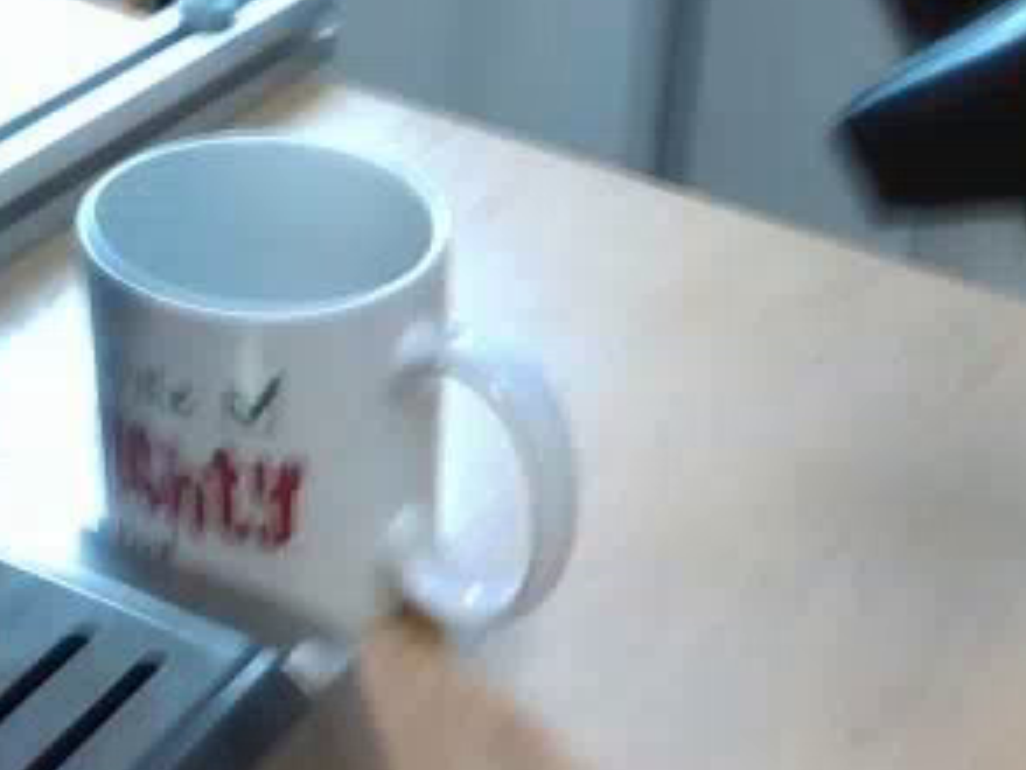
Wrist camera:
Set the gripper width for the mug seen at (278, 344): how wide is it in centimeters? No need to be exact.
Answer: 10 cm
